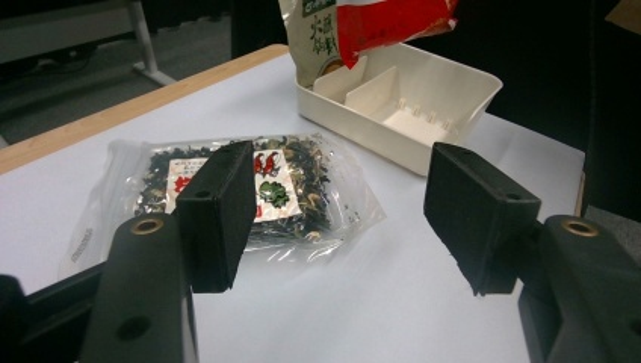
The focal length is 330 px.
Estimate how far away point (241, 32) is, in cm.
142.1
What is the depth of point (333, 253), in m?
0.307
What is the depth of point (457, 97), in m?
0.442
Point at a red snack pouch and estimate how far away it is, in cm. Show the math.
Location: (380, 23)
Endpoints: (337, 34), (436, 34)
Size in pixels = 436 - 337 = 99 px
True size ~ 11.0 cm
Distance from the camera = focal length * true size / size in pixels = 330 * 11.0 / 99 = 36.7 cm
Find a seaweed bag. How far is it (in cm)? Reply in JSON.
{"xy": [319, 207], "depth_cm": 32.0}
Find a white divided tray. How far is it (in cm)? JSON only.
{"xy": [404, 102], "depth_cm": 49.1}
